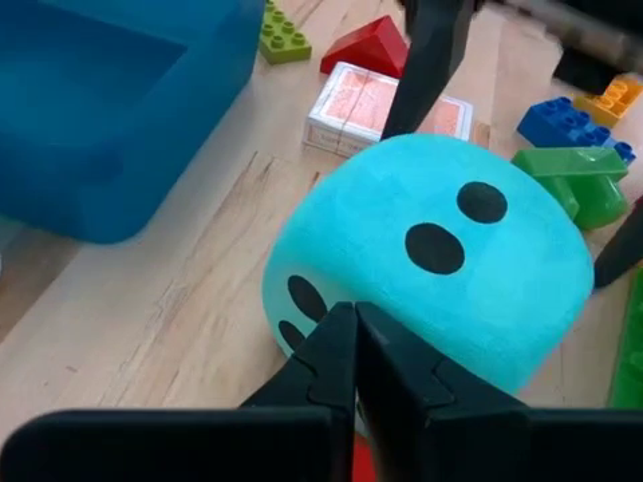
Seen from the camera, the spot at pixel column 59, row 259 lies at a depth of 18.5cm.
The nearer to the camera, of the spot at pixel column 16, row 40 and the spot at pixel column 142, row 243, is the spot at pixel column 142, row 243.
From the look of it, the spot at pixel column 286, row 130 is 26.1cm from the camera.
The distance between the camera and the spot at pixel column 44, row 27 comes out to 28.4cm.
Checking the spot at pixel column 141, row 320 against the spot at pixel column 312, row 390, the farther from the camera turns out to be the spot at pixel column 141, row 320.
A string stretched from the spot at pixel column 286, row 130 to the spot at pixel column 16, row 40 would measure 18.2cm.
Straight-line distance, the spot at pixel column 59, row 259 to the spot at pixel column 312, row 390: 16.7cm.
The spot at pixel column 141, row 320 and the spot at pixel column 44, row 27 sit about 23.3cm from each other.
